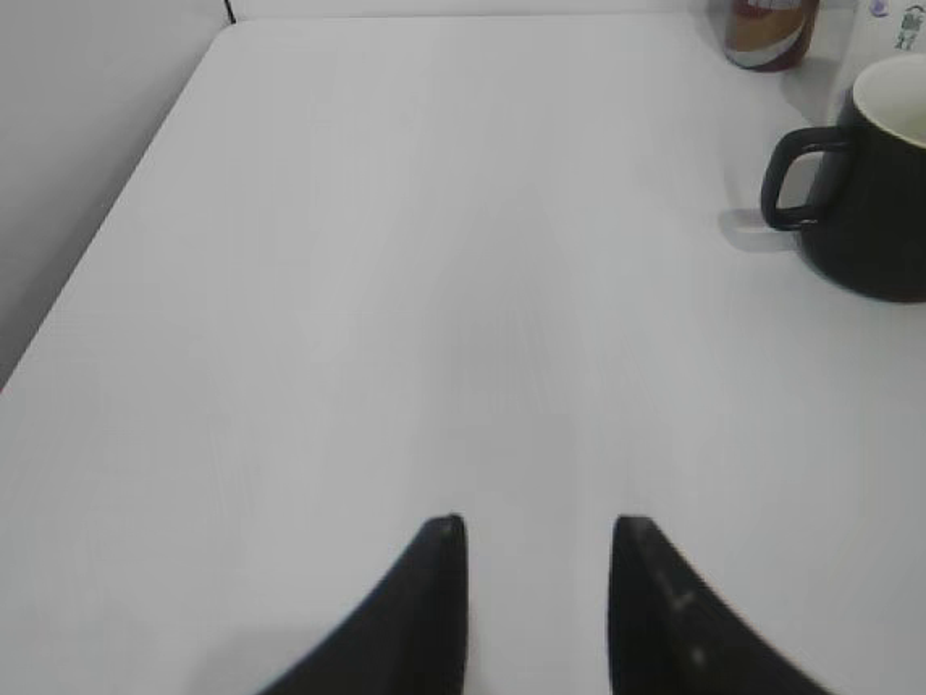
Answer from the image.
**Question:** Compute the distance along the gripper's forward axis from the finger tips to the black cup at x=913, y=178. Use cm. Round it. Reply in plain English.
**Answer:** Roughly 24 centimetres.

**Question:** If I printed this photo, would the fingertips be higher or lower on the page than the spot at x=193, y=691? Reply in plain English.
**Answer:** The fingertips are higher in the photo.

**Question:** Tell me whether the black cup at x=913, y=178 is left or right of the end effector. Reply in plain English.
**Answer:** Looks like right.

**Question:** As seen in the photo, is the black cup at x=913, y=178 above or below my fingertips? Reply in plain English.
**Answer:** In the photo, the black cup at x=913, y=178 is above the fingertips.

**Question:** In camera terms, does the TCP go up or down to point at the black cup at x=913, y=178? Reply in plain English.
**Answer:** Shift up.

